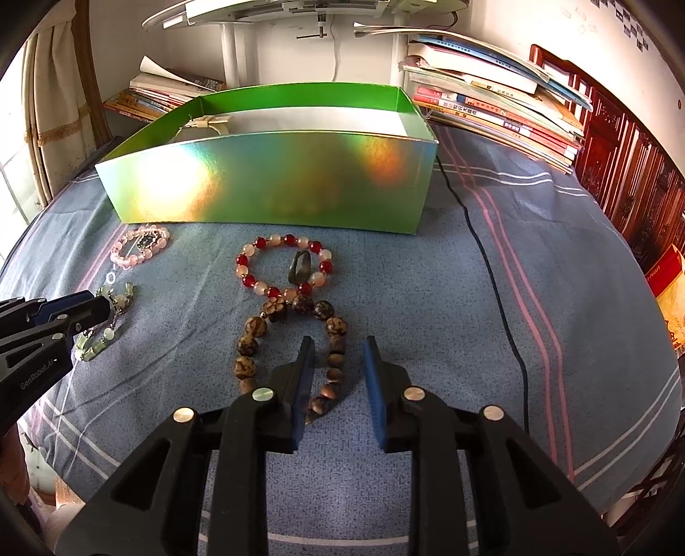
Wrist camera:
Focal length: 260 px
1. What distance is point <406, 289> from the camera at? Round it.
0.15 m.
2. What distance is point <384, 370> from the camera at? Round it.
0.09 m.
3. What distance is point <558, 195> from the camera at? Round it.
0.24 m.
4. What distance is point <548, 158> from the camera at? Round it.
0.29 m.
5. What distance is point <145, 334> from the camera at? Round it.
0.13 m.
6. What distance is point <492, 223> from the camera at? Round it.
0.19 m.
